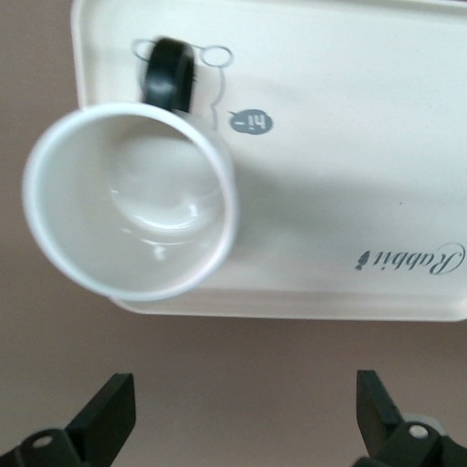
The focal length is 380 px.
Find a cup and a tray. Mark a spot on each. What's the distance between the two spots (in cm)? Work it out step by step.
Cup: pixel (130, 198), depth ≈ 25.5 cm
Tray: pixel (383, 125), depth ≈ 25.3 cm
Gap across the image ≈ 17.8 cm
Depth gap = 25.5 - 25.3 = 0.2 cm
Straight-line distance = sqrt(gap across the image^2 + depth gap^2) = sqrt(17.8^2 + 0.2^2) = 17.8 cm
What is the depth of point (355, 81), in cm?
24.2
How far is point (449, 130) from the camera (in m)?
0.26
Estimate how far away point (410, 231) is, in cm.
28.1
